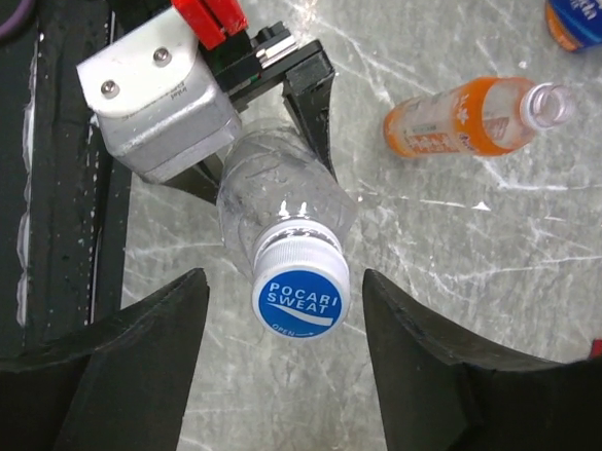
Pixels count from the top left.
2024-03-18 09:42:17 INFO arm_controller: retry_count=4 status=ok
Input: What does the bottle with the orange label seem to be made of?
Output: Clear plastic
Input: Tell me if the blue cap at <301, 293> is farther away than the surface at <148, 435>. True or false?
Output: True.
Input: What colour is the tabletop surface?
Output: Grey
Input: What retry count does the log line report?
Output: The log line reports a retry count of 4.
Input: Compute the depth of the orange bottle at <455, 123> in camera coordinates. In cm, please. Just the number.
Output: 32.2
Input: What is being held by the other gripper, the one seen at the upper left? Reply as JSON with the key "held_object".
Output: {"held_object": "clear bottle"}
